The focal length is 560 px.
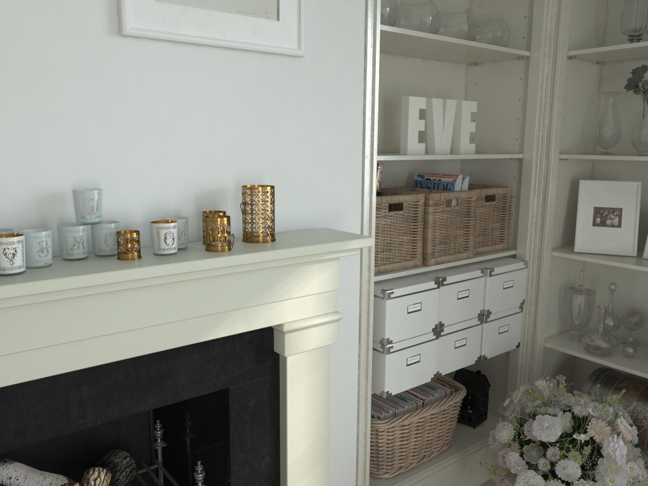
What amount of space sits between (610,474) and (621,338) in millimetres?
987

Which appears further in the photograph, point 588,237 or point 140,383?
point 588,237

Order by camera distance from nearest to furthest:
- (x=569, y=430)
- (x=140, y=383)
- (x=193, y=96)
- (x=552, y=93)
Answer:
(x=140, y=383)
(x=193, y=96)
(x=569, y=430)
(x=552, y=93)

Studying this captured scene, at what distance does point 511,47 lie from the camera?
2.35m

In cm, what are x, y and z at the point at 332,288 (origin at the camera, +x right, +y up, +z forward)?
(2, -12, 151)

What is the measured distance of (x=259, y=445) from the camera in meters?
1.50

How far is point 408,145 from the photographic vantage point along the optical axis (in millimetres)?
2043

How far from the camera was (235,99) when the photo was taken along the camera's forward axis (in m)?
1.44

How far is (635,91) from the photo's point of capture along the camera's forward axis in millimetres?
2218

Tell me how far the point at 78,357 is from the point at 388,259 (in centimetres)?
114

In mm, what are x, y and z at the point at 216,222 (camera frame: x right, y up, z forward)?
(-242, 46, 1264)

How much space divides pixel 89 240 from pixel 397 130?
1.43 meters

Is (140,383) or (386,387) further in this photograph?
(386,387)

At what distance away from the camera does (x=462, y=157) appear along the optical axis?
210cm

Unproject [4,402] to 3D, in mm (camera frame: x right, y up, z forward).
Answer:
(-627, -314, 1102)

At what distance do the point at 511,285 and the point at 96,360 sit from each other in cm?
167

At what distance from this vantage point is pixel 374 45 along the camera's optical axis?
1.70 m

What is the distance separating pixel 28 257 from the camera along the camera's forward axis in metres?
1.09

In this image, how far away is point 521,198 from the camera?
237cm

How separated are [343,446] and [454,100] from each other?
1.33m

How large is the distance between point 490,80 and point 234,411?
5.91 feet

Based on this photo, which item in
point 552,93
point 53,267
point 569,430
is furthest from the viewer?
point 552,93

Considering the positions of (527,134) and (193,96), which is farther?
(527,134)
